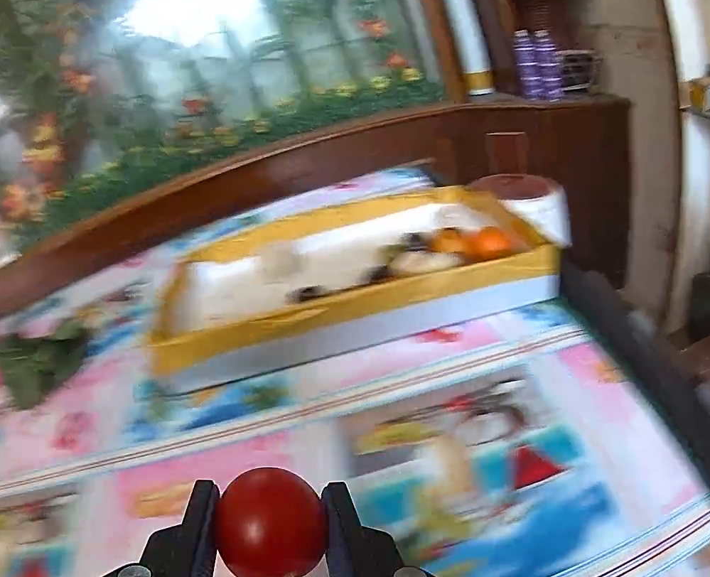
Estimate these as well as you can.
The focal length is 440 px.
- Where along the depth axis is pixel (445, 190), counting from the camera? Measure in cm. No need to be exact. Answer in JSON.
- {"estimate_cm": 45}
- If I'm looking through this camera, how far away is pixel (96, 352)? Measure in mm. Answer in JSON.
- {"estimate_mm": 383}
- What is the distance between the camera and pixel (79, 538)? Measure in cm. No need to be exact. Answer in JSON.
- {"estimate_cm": 19}
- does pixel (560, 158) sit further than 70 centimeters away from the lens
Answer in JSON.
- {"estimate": true}
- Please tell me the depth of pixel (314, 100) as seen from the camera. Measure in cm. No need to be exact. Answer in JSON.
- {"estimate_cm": 125}
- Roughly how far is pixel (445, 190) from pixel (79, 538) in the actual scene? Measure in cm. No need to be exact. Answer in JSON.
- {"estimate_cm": 44}
